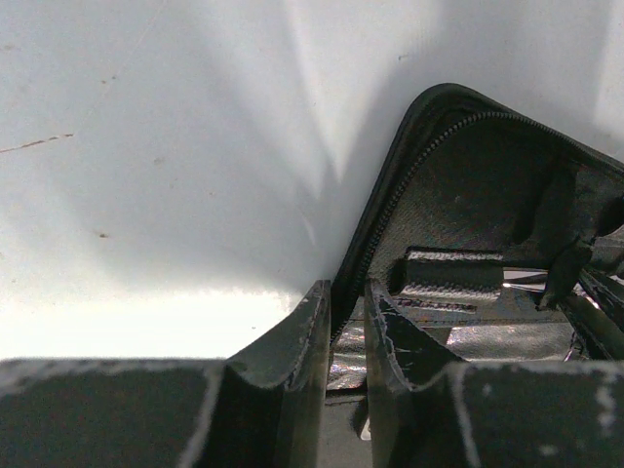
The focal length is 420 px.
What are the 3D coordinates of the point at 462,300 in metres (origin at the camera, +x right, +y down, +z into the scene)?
(0.063, 0.028, 0.170)

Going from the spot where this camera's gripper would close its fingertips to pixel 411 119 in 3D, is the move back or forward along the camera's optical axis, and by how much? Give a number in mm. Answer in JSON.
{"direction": "back", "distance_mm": 20}

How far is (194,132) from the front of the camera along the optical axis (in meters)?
0.111

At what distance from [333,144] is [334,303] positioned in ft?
0.186

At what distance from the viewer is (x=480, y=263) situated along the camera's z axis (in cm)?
16.8

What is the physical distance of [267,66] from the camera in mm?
110

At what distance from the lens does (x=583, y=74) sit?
0.517ft

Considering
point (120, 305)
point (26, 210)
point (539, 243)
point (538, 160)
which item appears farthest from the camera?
point (539, 243)

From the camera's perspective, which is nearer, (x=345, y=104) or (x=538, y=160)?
(x=345, y=104)

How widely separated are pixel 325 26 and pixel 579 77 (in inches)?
4.48

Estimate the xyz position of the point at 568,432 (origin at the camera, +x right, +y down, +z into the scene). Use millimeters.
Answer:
(18, 14, 28)

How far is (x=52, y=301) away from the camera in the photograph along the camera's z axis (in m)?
0.117

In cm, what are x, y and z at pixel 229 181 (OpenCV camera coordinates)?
(-2.3, -1.5, 12.1)

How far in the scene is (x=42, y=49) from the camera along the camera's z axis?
0.092 metres

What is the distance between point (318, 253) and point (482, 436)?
0.117 metres

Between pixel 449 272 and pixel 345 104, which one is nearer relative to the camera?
pixel 345 104

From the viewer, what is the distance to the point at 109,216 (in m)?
0.113

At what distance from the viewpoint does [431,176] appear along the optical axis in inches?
5.44

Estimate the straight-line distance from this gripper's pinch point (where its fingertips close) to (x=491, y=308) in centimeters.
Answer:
8.3

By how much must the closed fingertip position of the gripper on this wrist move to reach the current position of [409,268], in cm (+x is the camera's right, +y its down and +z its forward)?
(2.4, -0.6, 0.5)

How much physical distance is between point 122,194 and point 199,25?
0.150 feet

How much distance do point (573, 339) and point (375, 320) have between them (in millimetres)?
201

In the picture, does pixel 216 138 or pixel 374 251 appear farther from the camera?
pixel 374 251

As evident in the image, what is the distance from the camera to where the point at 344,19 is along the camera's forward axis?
0.112 meters

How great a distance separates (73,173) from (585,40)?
0.582 ft

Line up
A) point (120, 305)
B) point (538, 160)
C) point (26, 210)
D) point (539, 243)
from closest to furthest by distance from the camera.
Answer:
point (26, 210)
point (120, 305)
point (538, 160)
point (539, 243)

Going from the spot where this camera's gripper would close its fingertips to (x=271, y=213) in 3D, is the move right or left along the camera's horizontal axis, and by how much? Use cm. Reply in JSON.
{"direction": "left", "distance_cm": 2.5}
